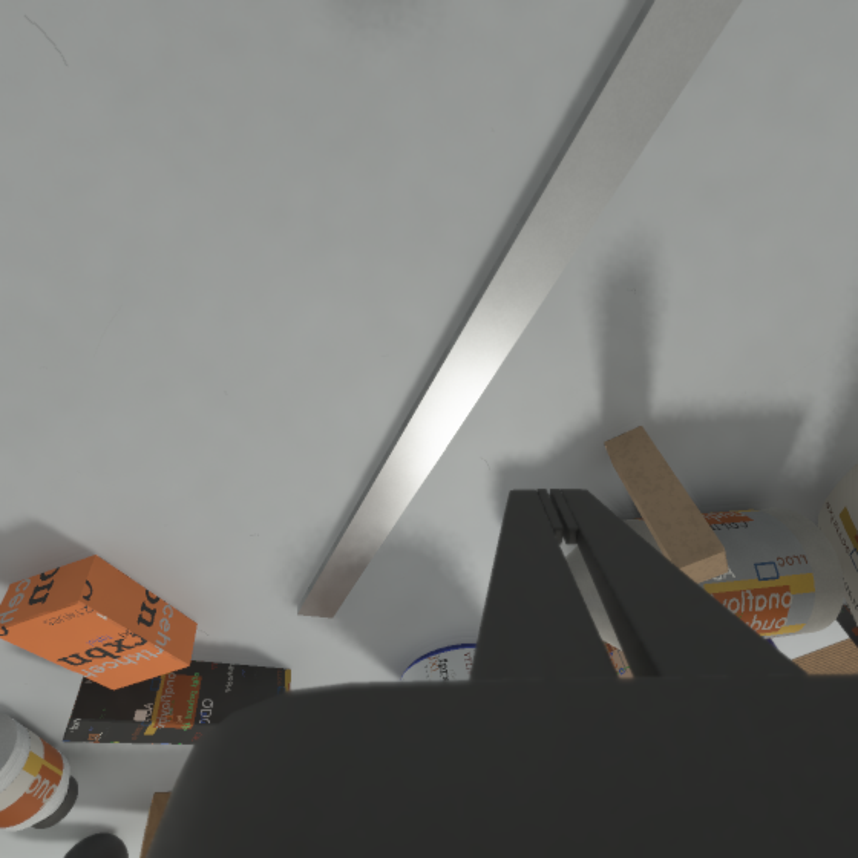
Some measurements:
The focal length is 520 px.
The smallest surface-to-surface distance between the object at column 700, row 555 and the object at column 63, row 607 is 21 centimetres.
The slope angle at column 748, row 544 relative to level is 84 deg.
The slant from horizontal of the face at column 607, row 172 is 0 deg.
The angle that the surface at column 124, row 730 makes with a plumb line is 89 deg.
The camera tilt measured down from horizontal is 47 deg.
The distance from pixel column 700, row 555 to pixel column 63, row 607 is 23 centimetres.
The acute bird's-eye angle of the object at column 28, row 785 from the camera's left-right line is 89 deg.
